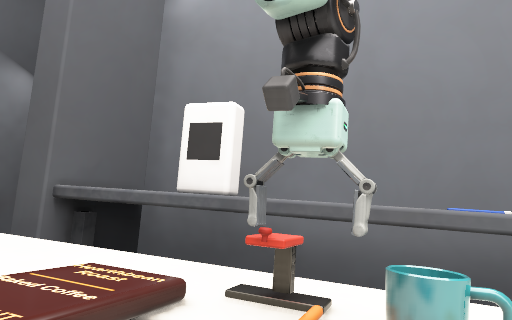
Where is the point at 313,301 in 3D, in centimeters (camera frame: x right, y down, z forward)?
(7.0, 17.2, 45.2)

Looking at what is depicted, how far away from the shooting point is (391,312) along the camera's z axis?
0.335 meters

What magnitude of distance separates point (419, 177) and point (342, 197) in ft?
0.892

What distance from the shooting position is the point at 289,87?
0.301 meters

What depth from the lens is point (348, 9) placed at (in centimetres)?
38.1

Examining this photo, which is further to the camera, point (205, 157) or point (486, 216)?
point (205, 157)

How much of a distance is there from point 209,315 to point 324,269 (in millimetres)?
1032

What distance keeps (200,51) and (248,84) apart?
0.310 metres

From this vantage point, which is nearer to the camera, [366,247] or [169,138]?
[366,247]

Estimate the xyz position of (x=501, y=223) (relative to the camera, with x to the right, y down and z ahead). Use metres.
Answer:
(0.457, 0.118, 0.690)

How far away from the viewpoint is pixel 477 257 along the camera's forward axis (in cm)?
118.1

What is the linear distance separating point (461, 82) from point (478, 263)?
1.972ft

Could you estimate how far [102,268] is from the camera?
0.467 meters

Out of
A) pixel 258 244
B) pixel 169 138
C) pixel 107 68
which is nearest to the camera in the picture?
pixel 258 244

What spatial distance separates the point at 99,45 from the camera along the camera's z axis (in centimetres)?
130.9

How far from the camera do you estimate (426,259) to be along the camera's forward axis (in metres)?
1.235

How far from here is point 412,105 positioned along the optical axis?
4.334 feet

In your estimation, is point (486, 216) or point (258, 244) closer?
point (258, 244)

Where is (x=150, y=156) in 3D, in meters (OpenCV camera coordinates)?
(-0.493, -0.016, 1.735)

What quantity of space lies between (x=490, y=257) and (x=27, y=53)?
7.190 feet

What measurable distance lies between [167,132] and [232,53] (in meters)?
0.466

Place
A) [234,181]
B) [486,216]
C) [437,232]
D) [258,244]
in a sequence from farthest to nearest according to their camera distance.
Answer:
[437,232] > [234,181] > [486,216] > [258,244]

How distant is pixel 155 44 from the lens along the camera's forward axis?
1.590m
